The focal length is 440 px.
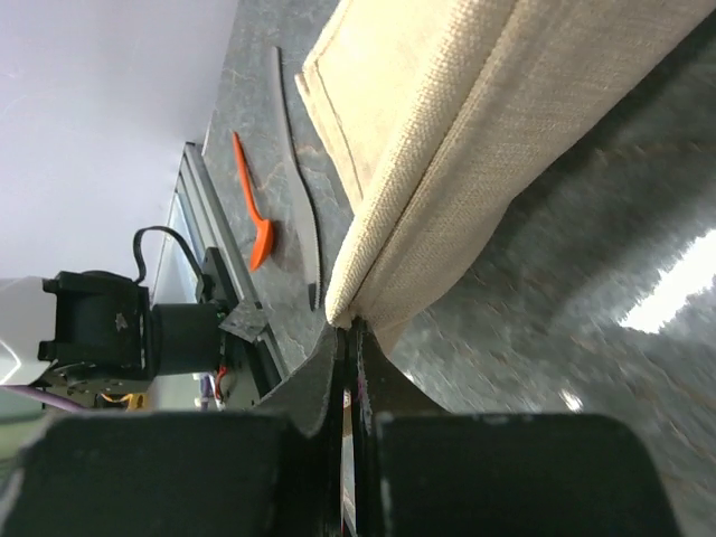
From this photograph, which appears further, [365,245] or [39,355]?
[39,355]

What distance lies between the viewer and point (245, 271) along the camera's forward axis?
398mm

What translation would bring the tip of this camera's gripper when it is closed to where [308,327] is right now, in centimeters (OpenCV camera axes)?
(-3.0, 1.8, 14.3)

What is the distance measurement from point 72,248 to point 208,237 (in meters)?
0.273

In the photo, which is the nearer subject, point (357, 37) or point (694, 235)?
point (694, 235)

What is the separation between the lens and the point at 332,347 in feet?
0.379

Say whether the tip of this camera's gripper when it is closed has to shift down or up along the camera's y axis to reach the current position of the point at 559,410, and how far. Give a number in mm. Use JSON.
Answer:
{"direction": "down", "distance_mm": 26}

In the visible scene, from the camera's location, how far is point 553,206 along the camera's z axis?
151 mm

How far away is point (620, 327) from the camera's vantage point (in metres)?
0.131

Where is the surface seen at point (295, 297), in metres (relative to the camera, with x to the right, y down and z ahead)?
(-0.042, 0.019, 0.309)

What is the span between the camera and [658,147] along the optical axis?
0.410 ft

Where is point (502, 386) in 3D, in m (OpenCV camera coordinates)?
(0.056, 0.044, 0.165)

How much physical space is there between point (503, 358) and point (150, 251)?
635 mm

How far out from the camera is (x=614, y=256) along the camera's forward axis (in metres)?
0.134

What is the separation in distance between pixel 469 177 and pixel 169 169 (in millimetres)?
581

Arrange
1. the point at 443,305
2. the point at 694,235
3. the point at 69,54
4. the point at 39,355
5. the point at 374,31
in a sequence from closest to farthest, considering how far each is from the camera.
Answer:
1. the point at 694,235
2. the point at 443,305
3. the point at 374,31
4. the point at 39,355
5. the point at 69,54

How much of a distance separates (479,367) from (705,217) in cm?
9.1

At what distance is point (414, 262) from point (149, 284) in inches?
26.51

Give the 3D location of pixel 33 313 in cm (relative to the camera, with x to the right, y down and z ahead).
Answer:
(-21.4, 2.9, 28.7)

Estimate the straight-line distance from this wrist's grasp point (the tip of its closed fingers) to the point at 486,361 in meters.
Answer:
0.060

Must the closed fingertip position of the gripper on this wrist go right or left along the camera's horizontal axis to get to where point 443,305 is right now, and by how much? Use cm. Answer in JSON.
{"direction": "right", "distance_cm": 4.0}

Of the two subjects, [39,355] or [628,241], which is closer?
[628,241]

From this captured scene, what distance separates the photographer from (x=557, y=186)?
150 mm

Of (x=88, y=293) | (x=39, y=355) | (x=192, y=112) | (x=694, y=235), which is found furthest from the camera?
(x=192, y=112)

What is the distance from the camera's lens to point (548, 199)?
0.153 m

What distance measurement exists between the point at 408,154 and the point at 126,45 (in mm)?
520

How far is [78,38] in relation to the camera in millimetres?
469
